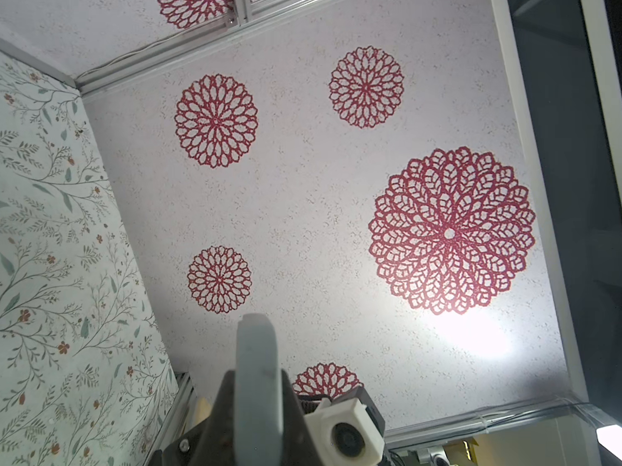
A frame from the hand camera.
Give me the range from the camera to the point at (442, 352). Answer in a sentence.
The depth of the point at (442, 352) is 80.3 centimeters.

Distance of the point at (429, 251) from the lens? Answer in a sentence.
The point at (429, 251) has a depth from the camera of 76.0 centimeters.

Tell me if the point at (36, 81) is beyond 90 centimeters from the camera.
Nope.

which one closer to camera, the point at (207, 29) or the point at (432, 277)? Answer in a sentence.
From the camera's viewpoint, the closer of the point at (207, 29) and the point at (432, 277) is the point at (207, 29).

